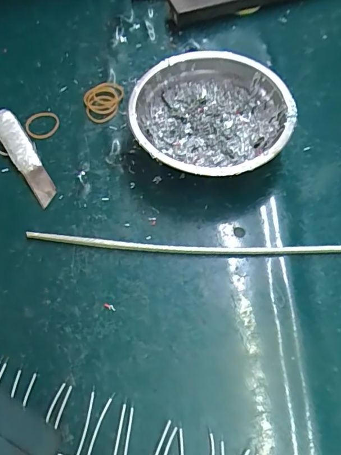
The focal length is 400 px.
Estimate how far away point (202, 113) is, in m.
0.303
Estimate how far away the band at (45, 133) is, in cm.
36.6
